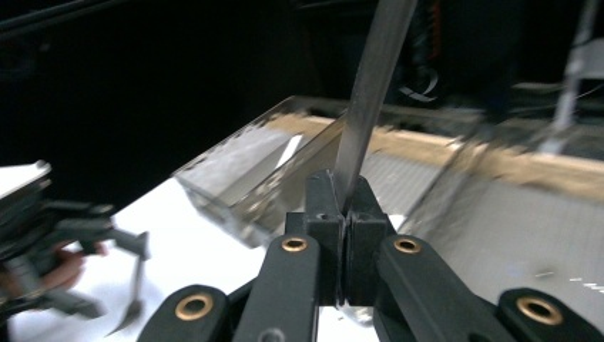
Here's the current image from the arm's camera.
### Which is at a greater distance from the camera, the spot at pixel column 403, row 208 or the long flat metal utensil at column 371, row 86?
the spot at pixel column 403, row 208

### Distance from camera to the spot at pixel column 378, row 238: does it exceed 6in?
no

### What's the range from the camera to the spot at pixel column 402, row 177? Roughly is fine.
approximately 43cm

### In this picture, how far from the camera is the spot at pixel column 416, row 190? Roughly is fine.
approximately 40cm

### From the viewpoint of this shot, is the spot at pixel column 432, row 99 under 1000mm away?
no

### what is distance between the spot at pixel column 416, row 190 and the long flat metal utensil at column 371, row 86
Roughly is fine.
approximately 35cm

